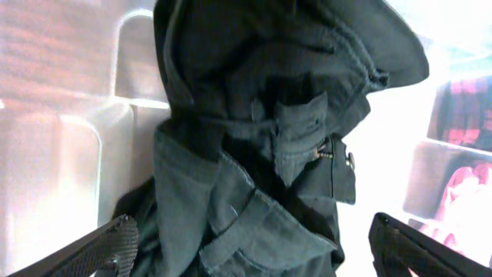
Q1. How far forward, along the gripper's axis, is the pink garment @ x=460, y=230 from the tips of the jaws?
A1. About 188 millimeters.

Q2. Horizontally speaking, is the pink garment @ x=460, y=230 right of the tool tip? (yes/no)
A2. Yes.

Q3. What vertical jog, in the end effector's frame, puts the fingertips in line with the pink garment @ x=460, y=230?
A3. Down 199 millimeters.

